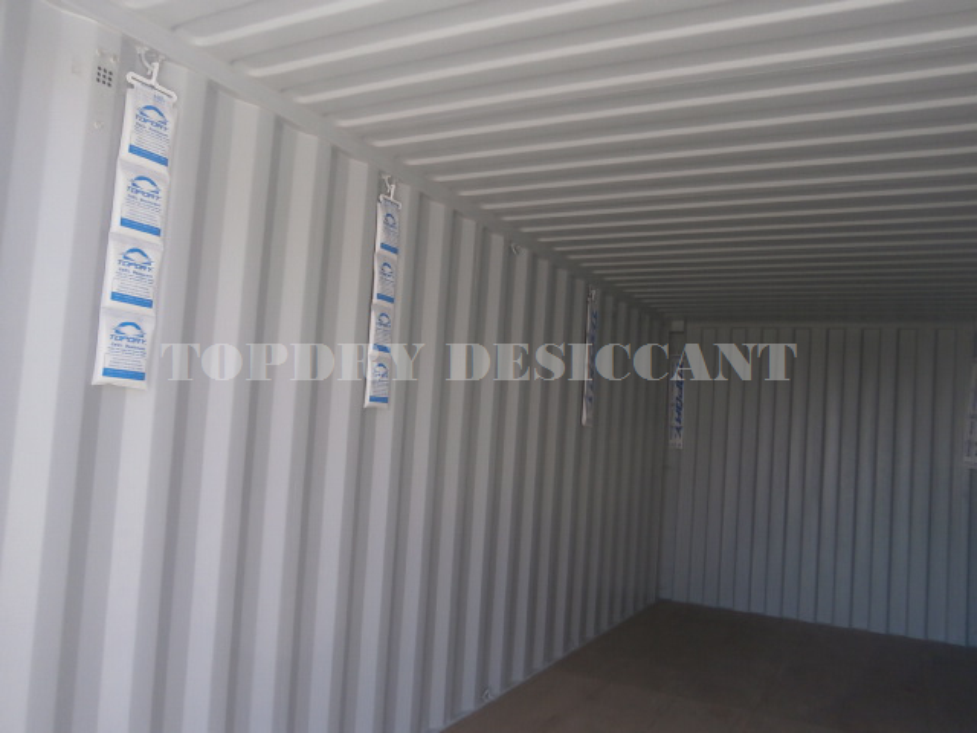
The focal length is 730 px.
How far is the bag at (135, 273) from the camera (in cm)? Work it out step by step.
Edges: (133, 239), (124, 308)
Real size: about 19.0 cm
Apparent size = sqrt((133 - 124)^2 + (308 - 239)^2) = 70 px
Depth = focal length * real size / apparent size = 730 * 19.0 / 70 = 198.1 cm
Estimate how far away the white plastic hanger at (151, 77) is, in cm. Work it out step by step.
Edges: (125, 76), (177, 95)
Real size: about 15.3 cm
Apparent size = sqrt((177 - 125)^2 + (95 - 76)^2) = 55 px
Depth = focal length * real size / apparent size = 730 * 15.3 / 55 = 203.1 cm
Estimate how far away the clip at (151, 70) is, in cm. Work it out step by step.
Edges: (125, 76), (177, 95)
Real size: about 15.3 cm
Apparent size = sqrt((177 - 125)^2 + (95 - 76)^2) = 55 px
Depth = focal length * real size / apparent size = 730 * 15.3 / 55 = 203.1 cm
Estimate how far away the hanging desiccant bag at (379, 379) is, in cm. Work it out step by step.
Edges: (380, 352), (376, 407)
Real size: about 21.7 cm
Apparent size = sqrt((380 - 376)^2 + (407 - 352)^2) = 55 px
Depth = focal length * real size / apparent size = 730 * 21.7 / 55 = 288.0 cm
